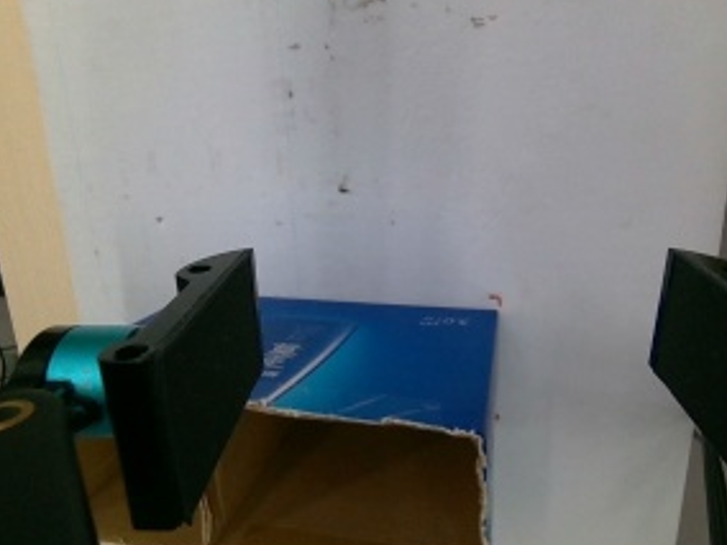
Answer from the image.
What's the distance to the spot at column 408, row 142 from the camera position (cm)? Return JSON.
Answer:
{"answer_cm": 38.3}
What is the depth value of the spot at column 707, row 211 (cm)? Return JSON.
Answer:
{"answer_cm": 34.1}
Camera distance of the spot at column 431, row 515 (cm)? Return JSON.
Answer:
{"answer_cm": 33.3}
